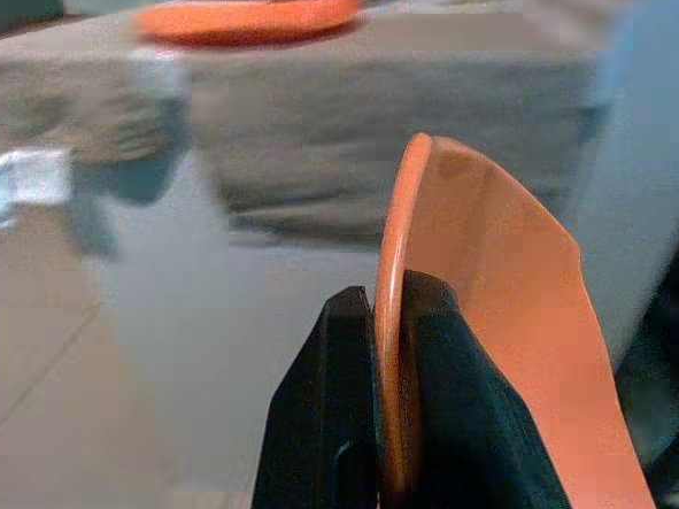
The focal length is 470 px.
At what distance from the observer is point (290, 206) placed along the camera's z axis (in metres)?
0.46

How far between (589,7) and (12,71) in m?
0.52

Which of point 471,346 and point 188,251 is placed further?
point 188,251

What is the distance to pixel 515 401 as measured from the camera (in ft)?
0.21

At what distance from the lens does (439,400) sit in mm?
62

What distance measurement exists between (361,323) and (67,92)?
1.521 feet

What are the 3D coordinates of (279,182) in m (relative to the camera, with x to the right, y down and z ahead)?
(-0.057, -0.069, 0.447)

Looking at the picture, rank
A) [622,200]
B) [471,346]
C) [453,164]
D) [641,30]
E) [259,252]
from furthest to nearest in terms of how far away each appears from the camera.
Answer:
[259,252] → [622,200] → [641,30] → [453,164] → [471,346]

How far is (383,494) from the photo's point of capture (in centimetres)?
6.7

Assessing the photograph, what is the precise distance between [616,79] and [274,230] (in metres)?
0.33

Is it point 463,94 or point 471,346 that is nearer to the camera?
point 471,346

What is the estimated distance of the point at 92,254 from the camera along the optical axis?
1.860 ft

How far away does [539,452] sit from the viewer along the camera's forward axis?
0.06 metres

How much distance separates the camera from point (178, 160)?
453mm

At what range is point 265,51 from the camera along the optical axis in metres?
0.39

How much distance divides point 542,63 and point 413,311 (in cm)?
33.8

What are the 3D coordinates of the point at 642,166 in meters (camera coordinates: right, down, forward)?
(0.251, -0.073, 0.384)

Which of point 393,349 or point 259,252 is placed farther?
point 259,252

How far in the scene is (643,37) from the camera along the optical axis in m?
0.33

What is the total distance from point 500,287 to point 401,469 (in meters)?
0.11

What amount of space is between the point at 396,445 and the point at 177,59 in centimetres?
40.8

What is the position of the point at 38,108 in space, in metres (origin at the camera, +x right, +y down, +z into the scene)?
(-0.286, -0.139, 0.443)

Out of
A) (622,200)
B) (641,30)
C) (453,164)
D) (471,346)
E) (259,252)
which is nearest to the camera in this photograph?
(471,346)
